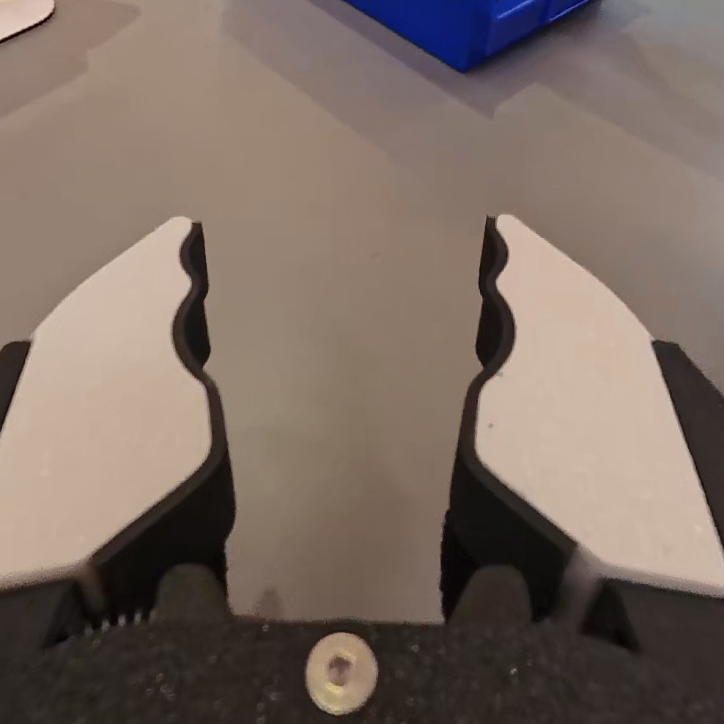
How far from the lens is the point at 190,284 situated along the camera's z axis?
10.0cm

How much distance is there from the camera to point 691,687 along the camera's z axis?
0.058 metres

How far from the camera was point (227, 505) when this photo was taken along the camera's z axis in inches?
3.21

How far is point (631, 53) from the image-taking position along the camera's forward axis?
0.408 metres

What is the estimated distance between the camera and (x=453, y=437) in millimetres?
255

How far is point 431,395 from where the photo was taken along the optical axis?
262 millimetres

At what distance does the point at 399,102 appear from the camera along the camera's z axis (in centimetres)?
36.0

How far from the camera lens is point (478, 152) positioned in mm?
341

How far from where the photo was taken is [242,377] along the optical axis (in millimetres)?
259
